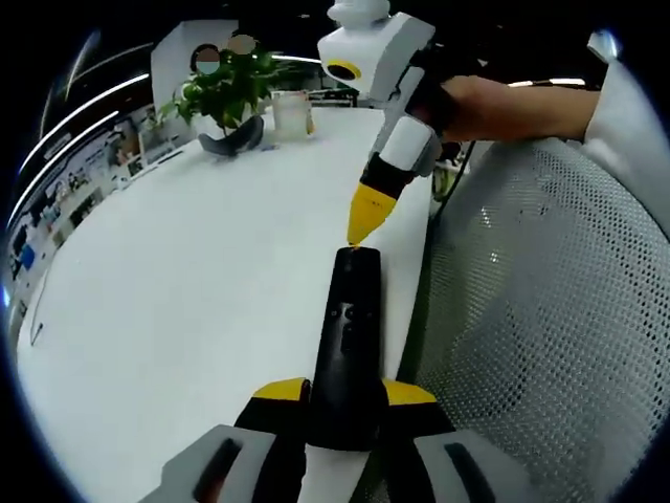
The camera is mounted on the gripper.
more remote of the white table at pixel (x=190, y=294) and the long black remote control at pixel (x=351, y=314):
white table
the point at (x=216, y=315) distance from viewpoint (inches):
6
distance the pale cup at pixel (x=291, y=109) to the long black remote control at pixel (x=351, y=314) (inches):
20
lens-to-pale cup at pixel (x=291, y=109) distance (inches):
16
